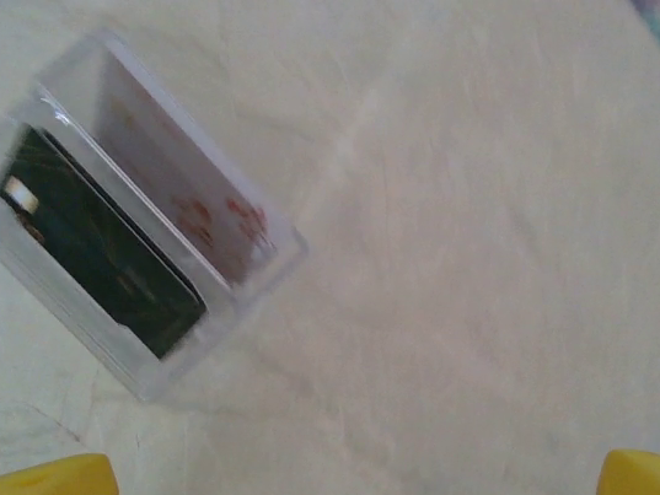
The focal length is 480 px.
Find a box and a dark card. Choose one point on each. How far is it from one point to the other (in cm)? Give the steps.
Box: at (134, 356), depth ≈ 20.9 cm
Dark card: at (103, 252), depth ≈ 17.1 cm
Difference across the image ≈ 4.2 cm
Depth difference = 20.9 - 17.1 = 3.8 cm
Total distance = sqrt(difference across the image^2 + depth difference^2) = sqrt(4.2^2 + 3.8^2) = 5.7 cm
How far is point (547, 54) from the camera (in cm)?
30.1
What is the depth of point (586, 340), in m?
0.282
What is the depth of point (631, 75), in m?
0.320
